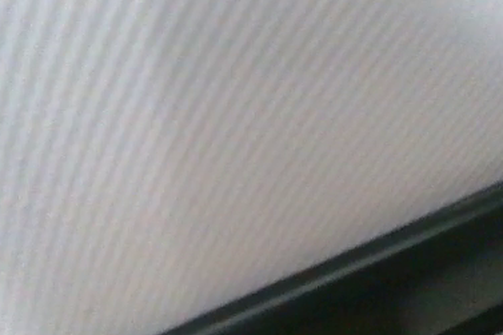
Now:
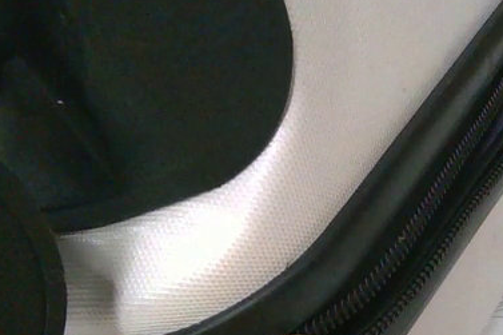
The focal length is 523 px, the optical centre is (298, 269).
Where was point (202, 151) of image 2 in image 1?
moved
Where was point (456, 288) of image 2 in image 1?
out of view
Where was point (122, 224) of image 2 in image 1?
out of view
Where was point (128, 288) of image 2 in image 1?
out of view
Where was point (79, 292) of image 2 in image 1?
out of view
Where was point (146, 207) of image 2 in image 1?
out of view
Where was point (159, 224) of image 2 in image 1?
out of view
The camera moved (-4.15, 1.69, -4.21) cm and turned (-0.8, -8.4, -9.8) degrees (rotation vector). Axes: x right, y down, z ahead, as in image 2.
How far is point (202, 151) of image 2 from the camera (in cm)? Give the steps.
Same point in image 1: it moved, so can't triangulate
Estimated depth ≈ 8.4 cm
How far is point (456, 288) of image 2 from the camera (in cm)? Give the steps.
Same point in image 1: out of view, so can't triangulate
Estimated depth ≈ 15.6 cm
